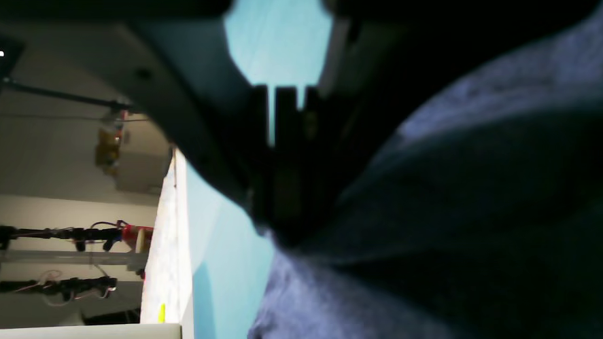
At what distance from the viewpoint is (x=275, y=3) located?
0.39 m

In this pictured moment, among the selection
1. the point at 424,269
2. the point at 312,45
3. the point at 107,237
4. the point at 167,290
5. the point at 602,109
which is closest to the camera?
the point at 602,109

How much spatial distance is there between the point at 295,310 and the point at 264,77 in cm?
24.7

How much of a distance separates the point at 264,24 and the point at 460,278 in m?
0.37

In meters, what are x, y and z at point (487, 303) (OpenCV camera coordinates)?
(0.062, 0.045, 0.127)

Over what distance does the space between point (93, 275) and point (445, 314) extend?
78.44 inches

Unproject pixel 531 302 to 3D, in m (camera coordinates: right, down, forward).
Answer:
(0.069, 0.040, 0.115)

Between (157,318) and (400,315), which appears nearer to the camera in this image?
(400,315)

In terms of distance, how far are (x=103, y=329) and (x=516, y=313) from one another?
70.3 cm

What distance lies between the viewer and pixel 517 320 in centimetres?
11.8

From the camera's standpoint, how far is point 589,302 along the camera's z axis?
0.338 feet

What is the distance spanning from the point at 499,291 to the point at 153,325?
686mm

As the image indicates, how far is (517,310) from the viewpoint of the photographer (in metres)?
0.12

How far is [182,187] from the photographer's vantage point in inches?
34.97

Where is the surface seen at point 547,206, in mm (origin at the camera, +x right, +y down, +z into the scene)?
(73, 11, 114)

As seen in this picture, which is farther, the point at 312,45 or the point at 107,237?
the point at 107,237

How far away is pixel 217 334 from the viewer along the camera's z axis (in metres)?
0.45

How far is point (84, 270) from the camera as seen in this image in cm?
172.2

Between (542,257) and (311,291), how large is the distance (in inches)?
5.71

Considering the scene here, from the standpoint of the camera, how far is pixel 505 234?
0.407ft

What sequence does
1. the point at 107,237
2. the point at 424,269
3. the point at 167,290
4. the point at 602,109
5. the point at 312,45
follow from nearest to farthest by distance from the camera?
the point at 602,109, the point at 424,269, the point at 312,45, the point at 167,290, the point at 107,237

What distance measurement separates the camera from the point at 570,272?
10.7 centimetres

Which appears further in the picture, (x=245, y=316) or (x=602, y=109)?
(x=245, y=316)
